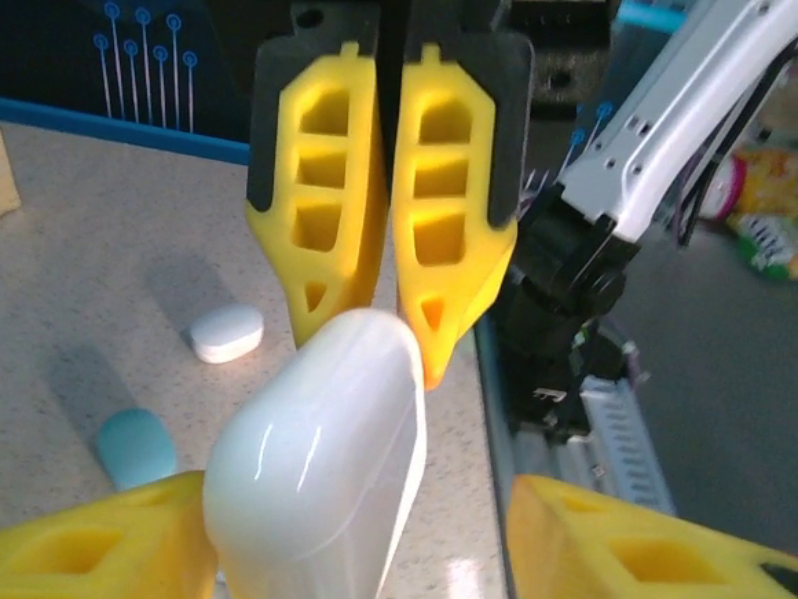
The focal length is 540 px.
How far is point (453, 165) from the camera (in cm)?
10.7
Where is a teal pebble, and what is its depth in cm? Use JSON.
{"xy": [136, 445], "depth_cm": 33.3}
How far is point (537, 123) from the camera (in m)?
0.14
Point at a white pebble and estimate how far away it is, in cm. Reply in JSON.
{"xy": [226, 333], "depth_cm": 41.7}
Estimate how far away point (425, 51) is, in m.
0.11
